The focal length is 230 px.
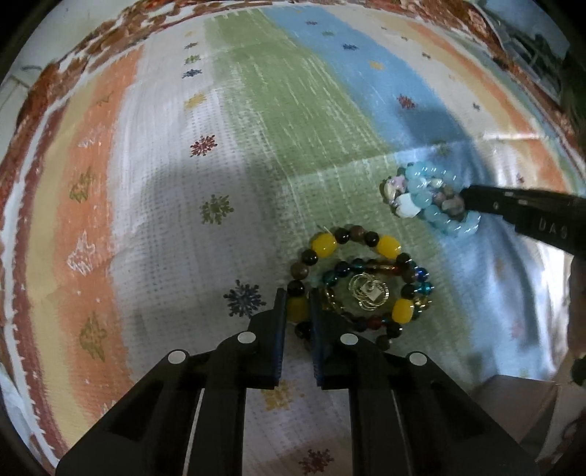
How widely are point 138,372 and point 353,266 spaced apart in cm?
15.3

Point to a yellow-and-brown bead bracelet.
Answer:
(352,249)

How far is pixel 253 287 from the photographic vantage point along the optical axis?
122 mm

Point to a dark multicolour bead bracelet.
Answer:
[381,271]

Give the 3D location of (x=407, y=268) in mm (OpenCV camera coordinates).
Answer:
(68, 16, 127)

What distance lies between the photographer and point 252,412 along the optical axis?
0.10 m

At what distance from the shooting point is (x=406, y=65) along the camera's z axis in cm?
19.4

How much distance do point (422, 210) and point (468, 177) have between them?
73mm

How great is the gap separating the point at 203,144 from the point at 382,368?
172mm

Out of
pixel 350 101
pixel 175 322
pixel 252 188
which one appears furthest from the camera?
pixel 350 101

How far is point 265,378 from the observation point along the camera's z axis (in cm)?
6.6

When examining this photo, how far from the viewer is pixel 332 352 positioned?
2.91 inches

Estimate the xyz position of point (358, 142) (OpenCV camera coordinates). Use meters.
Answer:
(0.046, -0.074, 0.152)

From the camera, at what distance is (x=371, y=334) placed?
0.397 ft

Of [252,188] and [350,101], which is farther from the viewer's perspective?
[350,101]

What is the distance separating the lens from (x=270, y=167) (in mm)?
142

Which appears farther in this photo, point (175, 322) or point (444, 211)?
point (444, 211)

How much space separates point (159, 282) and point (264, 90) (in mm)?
174

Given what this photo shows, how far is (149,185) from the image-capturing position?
13.5 cm
